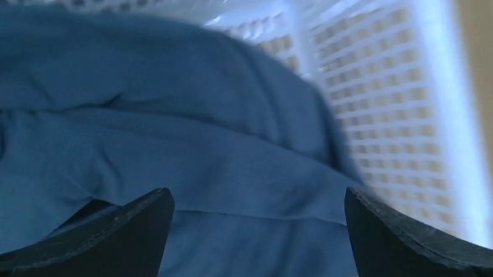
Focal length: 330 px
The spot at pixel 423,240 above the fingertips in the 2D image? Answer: no
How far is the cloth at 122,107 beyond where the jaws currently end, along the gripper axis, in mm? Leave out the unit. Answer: 87
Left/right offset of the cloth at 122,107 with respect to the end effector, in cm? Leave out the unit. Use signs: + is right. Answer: -9.5
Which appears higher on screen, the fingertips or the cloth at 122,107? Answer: the cloth at 122,107
